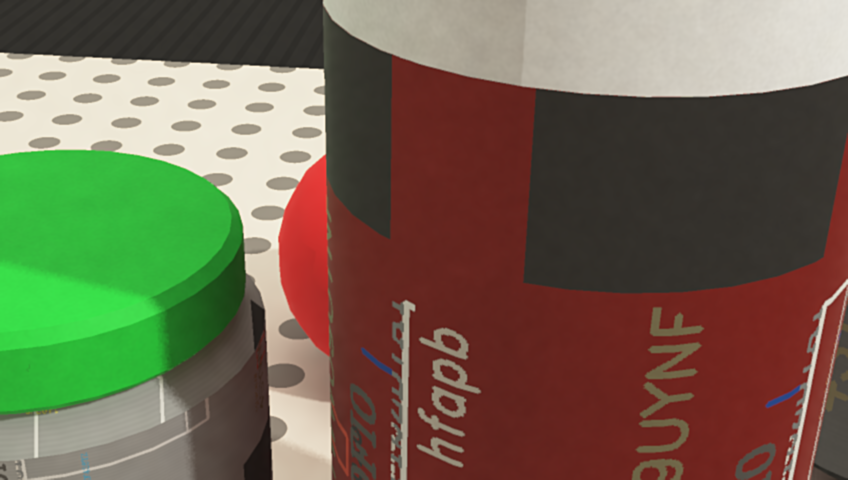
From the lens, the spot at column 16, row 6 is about 302cm away.
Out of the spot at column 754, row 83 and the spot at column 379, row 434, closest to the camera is the spot at column 754, row 83.
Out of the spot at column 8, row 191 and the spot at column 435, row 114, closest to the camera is the spot at column 435, row 114.
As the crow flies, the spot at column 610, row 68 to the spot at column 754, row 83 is 2cm.
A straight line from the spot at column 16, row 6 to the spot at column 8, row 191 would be 300cm long.
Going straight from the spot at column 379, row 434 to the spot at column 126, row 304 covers 5cm.
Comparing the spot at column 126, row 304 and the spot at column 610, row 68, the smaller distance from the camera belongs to the spot at column 610, row 68.
